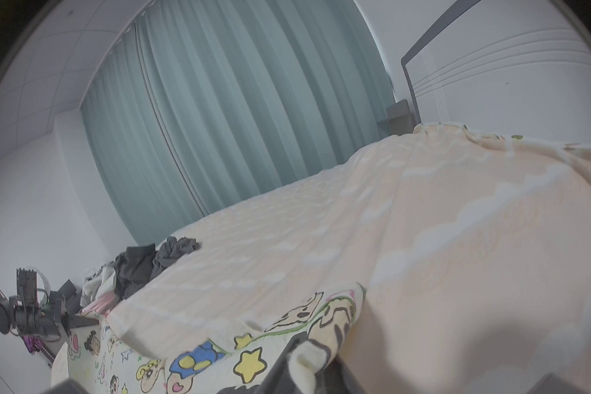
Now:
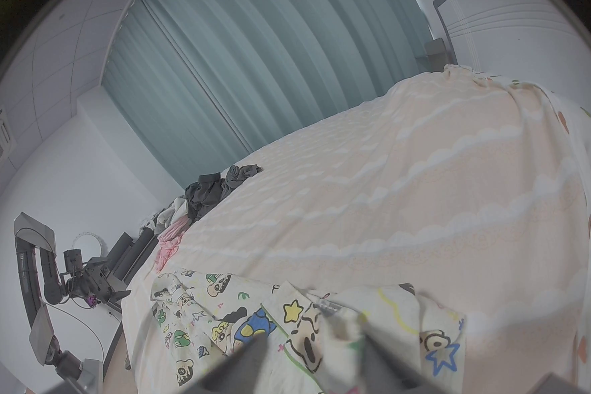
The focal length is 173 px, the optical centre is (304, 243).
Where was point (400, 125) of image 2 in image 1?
[382, 237]
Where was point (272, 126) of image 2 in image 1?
[230, 188]
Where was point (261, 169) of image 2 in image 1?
[199, 245]
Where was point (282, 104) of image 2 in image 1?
[240, 167]
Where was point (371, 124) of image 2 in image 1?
[328, 203]
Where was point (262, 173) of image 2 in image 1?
[200, 251]
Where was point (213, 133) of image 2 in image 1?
[170, 189]
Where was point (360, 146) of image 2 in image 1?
[308, 246]
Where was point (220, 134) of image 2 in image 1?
[176, 191]
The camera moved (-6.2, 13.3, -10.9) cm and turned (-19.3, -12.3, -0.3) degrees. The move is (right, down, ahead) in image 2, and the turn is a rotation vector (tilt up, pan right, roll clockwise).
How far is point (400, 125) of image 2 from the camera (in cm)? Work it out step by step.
Same point in image 1: (382, 237)
Lens distortion: too large to triangulate
Depth by eye ≈ 20.5 cm
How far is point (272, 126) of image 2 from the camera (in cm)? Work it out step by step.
Same point in image 1: (230, 188)
Lens distortion: too large to triangulate
Depth by eye ≈ 131.1 cm
